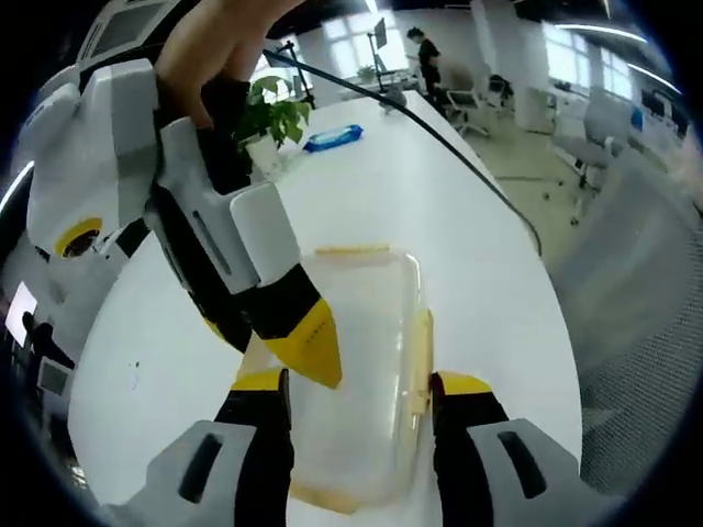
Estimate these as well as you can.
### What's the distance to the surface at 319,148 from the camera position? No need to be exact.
611 mm

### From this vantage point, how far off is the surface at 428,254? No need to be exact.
255 mm

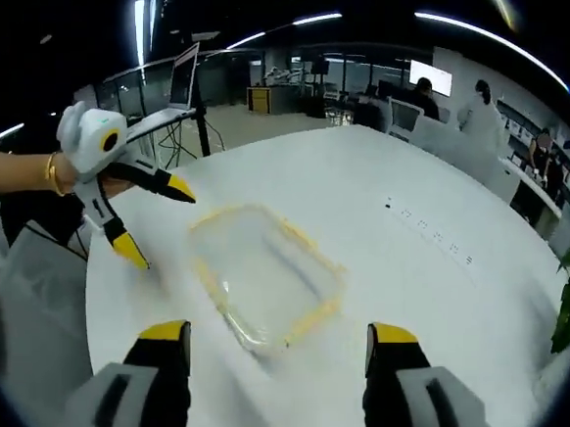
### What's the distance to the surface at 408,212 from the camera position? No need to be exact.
383 mm

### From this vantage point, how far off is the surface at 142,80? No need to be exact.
3471 mm

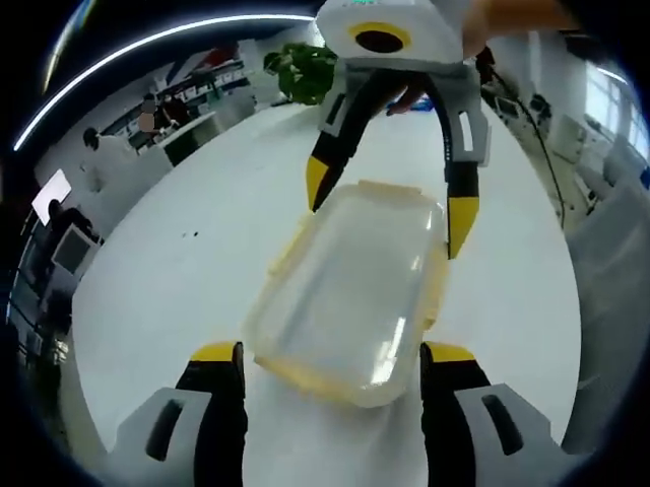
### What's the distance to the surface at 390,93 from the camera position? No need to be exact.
124 mm

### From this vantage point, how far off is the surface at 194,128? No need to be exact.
2359 mm

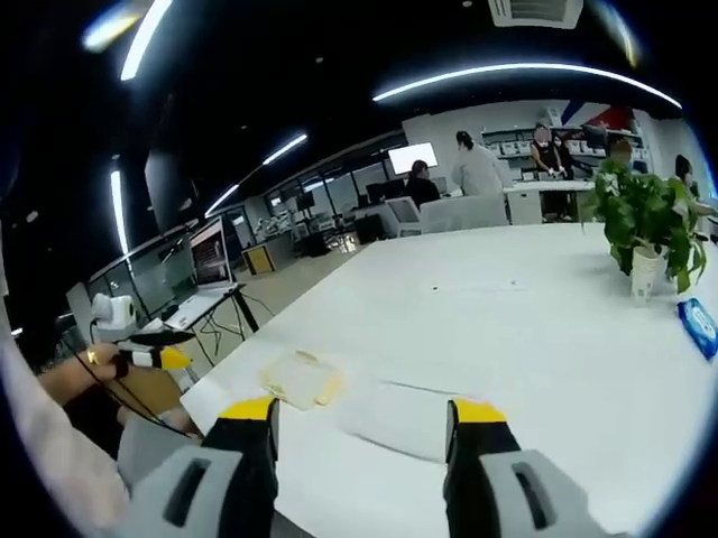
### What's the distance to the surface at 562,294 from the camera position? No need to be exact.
385 mm

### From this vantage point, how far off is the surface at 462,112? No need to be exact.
3573 mm

